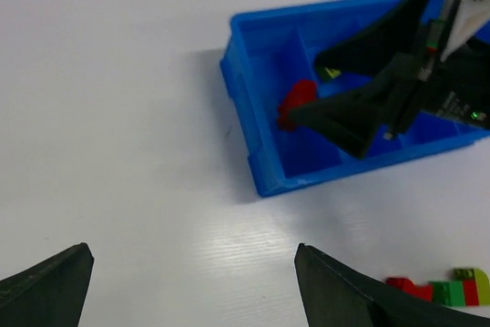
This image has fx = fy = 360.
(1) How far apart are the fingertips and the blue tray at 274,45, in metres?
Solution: The blue tray at 274,45 is 0.388 m away.
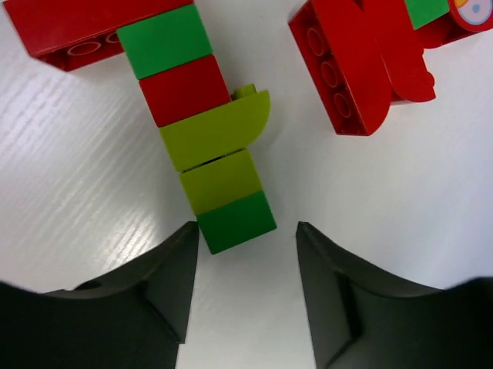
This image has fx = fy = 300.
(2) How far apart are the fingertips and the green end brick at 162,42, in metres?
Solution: The green end brick at 162,42 is 0.090 m away.
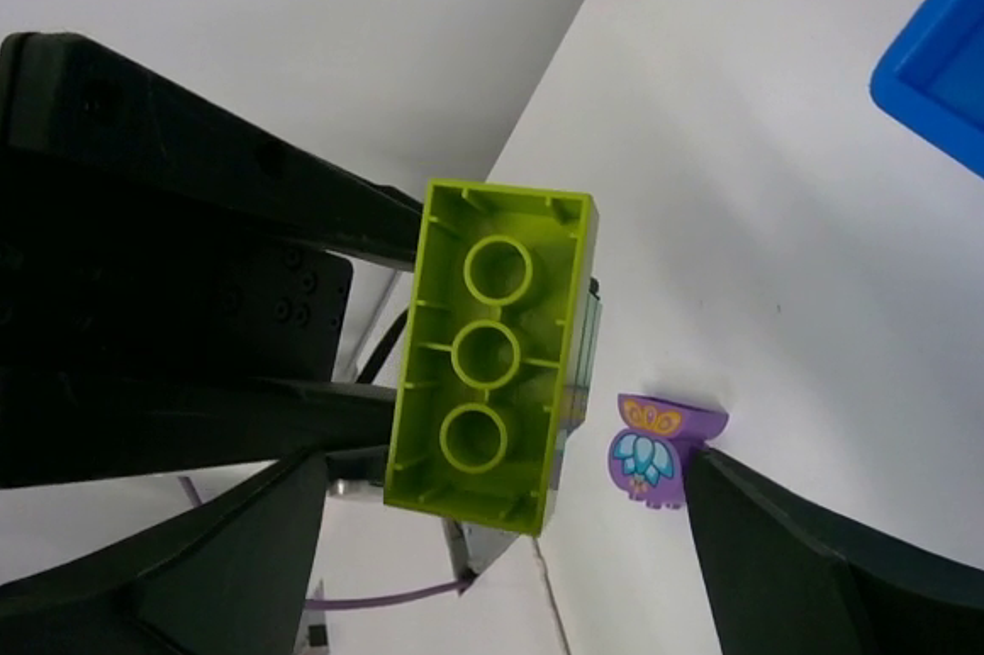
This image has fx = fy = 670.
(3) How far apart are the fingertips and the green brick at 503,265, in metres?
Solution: The green brick at 503,265 is 0.044 m away.
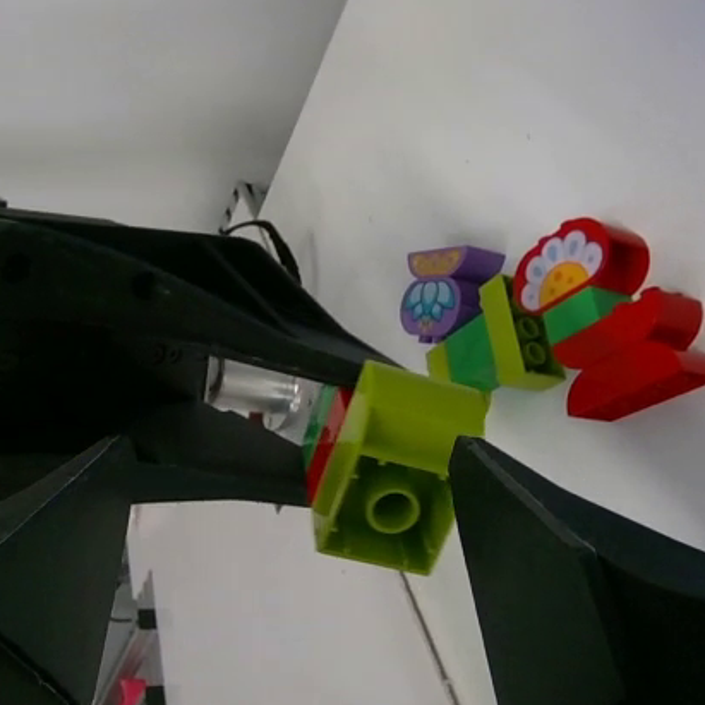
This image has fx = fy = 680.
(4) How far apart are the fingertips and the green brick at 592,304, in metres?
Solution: The green brick at 592,304 is 0.230 m away.
